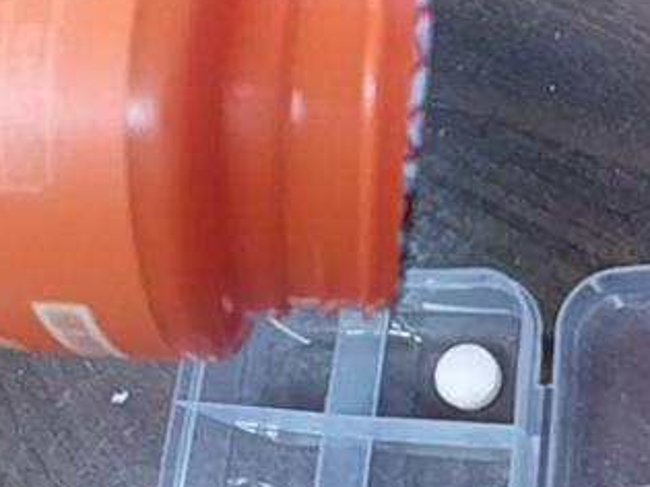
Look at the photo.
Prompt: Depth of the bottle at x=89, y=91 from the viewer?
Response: About 5 cm.

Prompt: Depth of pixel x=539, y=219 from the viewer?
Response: About 13 cm.

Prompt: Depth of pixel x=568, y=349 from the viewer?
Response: About 12 cm.

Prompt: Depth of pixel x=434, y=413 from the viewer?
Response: About 12 cm.

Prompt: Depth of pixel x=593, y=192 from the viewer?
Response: About 13 cm.

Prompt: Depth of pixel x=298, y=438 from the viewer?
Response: About 13 cm.

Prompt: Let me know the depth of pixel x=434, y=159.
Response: About 15 cm.

